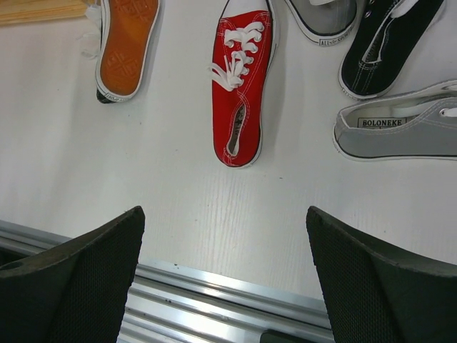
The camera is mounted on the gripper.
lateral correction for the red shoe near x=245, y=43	right
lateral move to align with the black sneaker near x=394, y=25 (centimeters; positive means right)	+17.9
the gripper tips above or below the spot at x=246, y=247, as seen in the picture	above
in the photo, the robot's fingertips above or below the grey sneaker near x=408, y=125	below
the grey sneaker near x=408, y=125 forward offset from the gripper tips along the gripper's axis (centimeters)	12.7
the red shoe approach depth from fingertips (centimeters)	27.4
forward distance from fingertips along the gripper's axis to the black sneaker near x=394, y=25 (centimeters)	22.4
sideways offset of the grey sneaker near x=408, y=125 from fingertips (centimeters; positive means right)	+18.0
